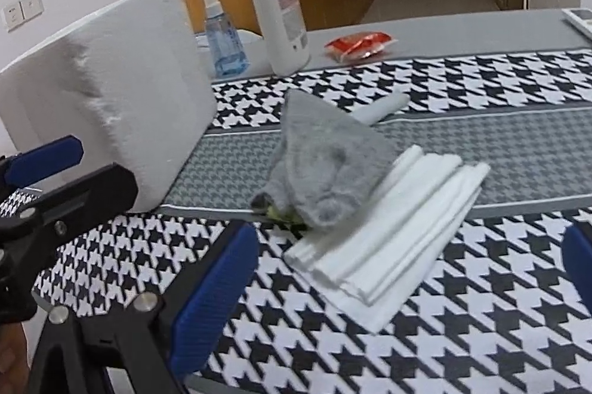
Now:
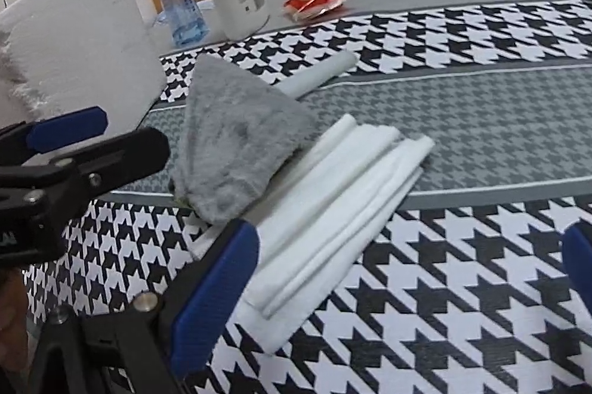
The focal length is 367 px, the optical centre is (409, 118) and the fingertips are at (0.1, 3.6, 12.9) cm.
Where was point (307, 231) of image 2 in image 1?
[398, 234]
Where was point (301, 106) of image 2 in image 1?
[381, 136]
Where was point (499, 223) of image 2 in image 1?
[544, 226]
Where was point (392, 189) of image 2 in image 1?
[461, 202]
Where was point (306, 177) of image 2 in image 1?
[388, 193]
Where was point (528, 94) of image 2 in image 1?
[555, 130]
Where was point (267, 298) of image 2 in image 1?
[370, 288]
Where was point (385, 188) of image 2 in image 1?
[455, 202]
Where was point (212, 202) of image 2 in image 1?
[316, 213]
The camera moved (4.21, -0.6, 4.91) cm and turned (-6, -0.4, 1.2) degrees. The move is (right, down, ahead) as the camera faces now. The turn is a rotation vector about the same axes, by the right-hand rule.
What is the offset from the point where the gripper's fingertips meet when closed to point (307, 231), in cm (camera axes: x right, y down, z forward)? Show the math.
In image 1: (398, 234)
Lens distortion: small
Corrected for the turn = (398, 234) rotated by (6, 0.4, -1.2) degrees = (403, 193)
Disparity in x = 403 - 307 = 96 px
Pixels from centre = 403 - 409 = -6 px
Depth = (focal length * move right - pixels from centre * move ahead) / disparity = (367 * 4.21 - (-6) * 4.91) / 96 = (1545.07 - (-29.46)) / 96 = 1574.53 / 96 = 16.4 cm
Right of the camera: about -4.9 cm
Down from the camera: about 5.5 cm
Offset = (right, down, depth) - fingertips = (-4.9, 5.5, 16.4) - (0.1, 3.6, 12.9) = (-5.0, 1.9, 3.5) cm
Is that point where the fingertips would close? no
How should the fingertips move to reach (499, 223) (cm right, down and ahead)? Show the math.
In image 1: (544, 226)
Lens distortion: too large to triangulate
Depth by eye: about 15.5 cm
Right of the camera: about 4.0 cm
Down from the camera: about 4.7 cm
Offset = (right, down, depth) - fingertips = (4.0, 4.7, 15.5) - (0.1, 3.6, 12.9) = (3.9, 1.1, 2.6) cm
Is that point where the fingertips would close? no
